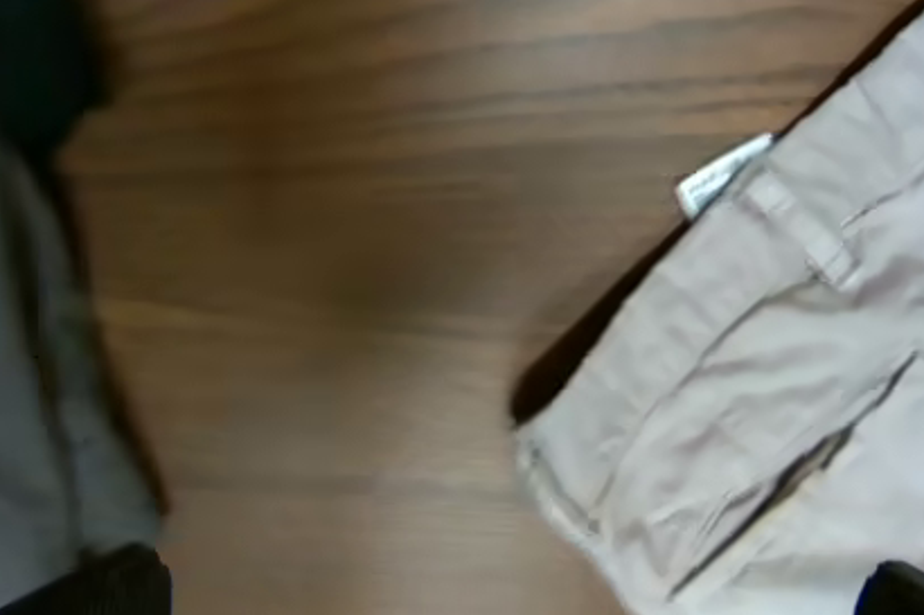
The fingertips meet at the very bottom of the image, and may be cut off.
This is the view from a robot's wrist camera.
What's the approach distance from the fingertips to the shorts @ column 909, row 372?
roughly 189 millimeters
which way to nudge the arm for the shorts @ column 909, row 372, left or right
right
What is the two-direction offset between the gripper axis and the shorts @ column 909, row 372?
right by 159 millimeters, down by 74 millimeters
